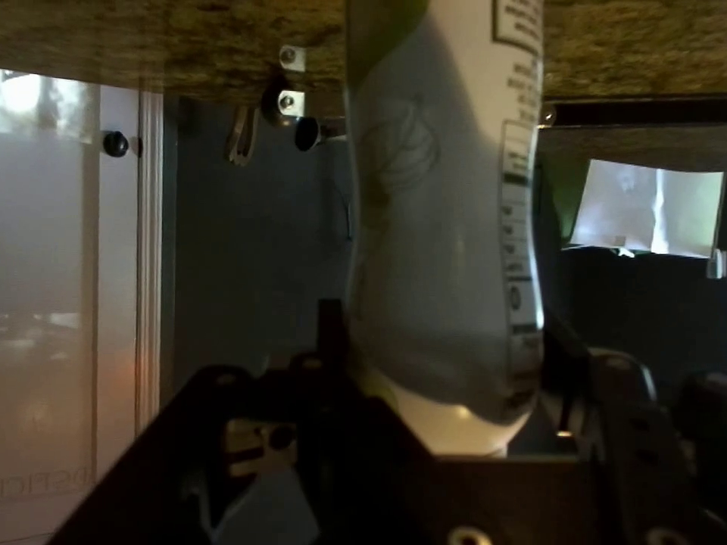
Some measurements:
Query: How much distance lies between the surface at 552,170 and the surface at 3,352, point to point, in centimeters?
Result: 165.8 centimeters
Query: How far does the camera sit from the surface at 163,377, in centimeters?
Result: 173.2 centimeters
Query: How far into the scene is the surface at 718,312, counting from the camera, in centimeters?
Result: 261.4 centimeters
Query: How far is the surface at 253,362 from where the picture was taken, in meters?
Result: 2.036 meters
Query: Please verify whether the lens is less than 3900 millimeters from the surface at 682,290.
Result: yes
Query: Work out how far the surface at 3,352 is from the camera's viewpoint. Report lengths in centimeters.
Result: 142.2 centimeters
